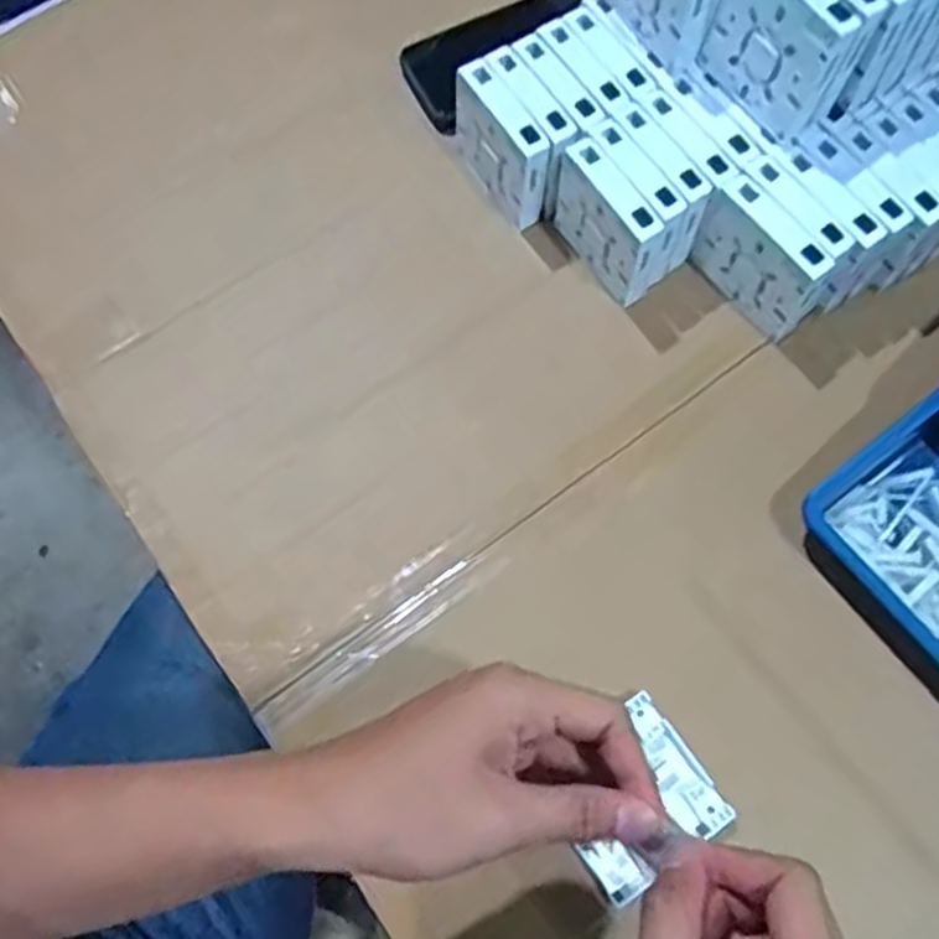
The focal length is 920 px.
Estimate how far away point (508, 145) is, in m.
0.634
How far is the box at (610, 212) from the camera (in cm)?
62.3
